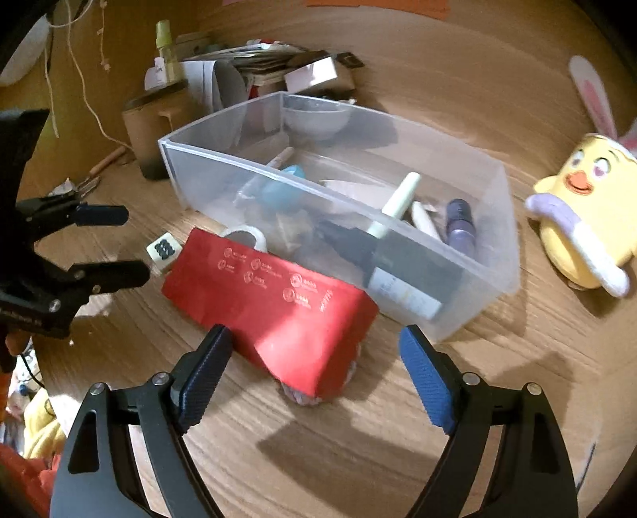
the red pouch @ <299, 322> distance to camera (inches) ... 4
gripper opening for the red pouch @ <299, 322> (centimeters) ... 5
